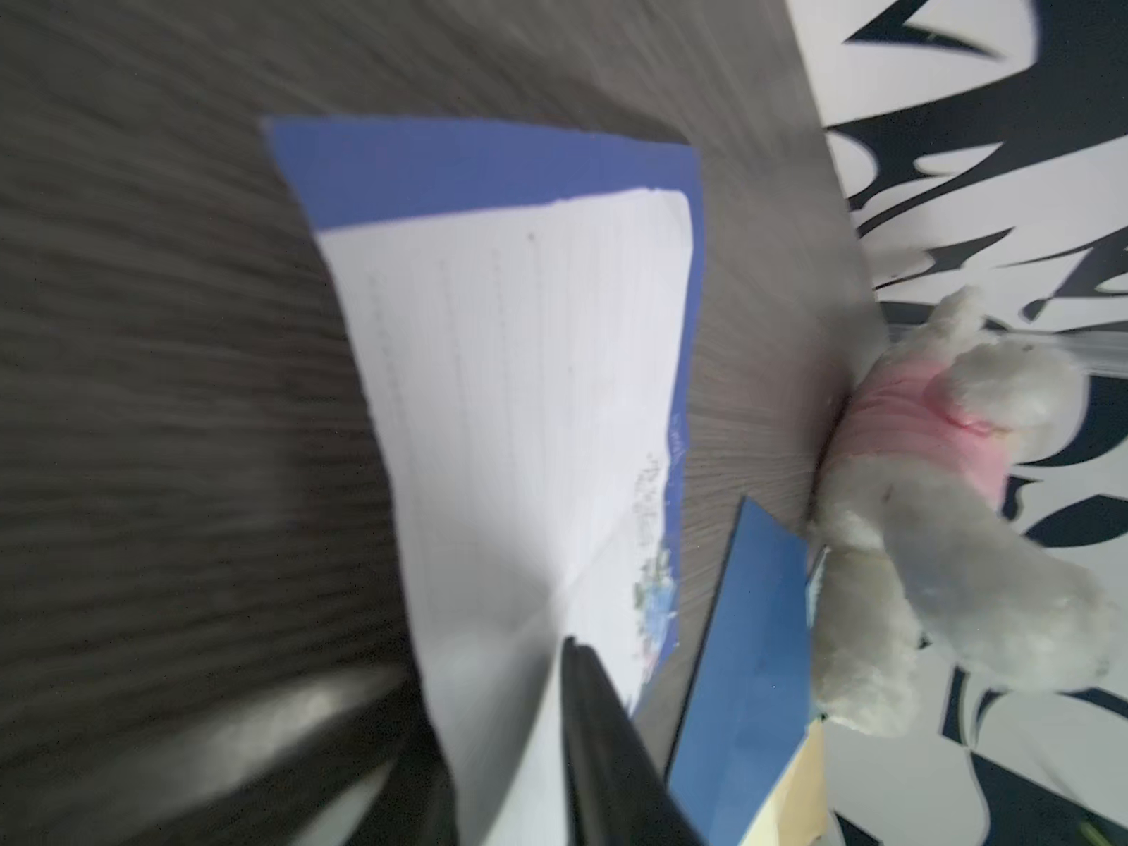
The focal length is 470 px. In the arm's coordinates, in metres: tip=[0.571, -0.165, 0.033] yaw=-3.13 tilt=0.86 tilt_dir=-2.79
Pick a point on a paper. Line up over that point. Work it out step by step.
Paper: at (507, 242)
Going straight down, the gripper lands at: (513, 674)
Error right in the picture ≈ -0.004 m
Error up in the picture ≈ 0.077 m
Picture right, in the arm's axes = (cos(yaw), sin(yaw)) = (cos(-3.13), sin(-3.13)) = (-1.000, -0.012)
Picture up, in the arm's axes = (-sin(yaw), cos(yaw)) = (0.012, -1.000)
Move = error right × picture right + error up × picture up = -0.004 × (-1.000, -0.012) + 0.077 × (0.012, -1.000) = (0.005, -0.077) m
Goal = tip + move = (0.571, -0.165) + (0.005, -0.077) = (0.576, -0.242) m
Distance to move = √(0.005² + (-0.077)²) = 0.077 m
Lined up before moving (within 0.02 m)? 0.077 ≥ 0.02, so no
